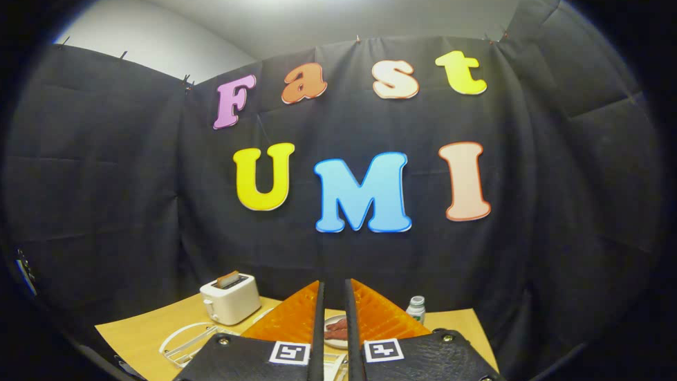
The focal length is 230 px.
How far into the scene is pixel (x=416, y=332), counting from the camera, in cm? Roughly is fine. 8
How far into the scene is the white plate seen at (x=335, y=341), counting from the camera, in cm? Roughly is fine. 52
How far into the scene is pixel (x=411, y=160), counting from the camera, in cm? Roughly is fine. 77
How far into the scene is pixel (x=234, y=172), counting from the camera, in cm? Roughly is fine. 96
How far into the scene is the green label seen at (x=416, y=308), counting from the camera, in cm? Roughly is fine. 48
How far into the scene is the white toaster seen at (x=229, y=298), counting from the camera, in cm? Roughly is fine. 61
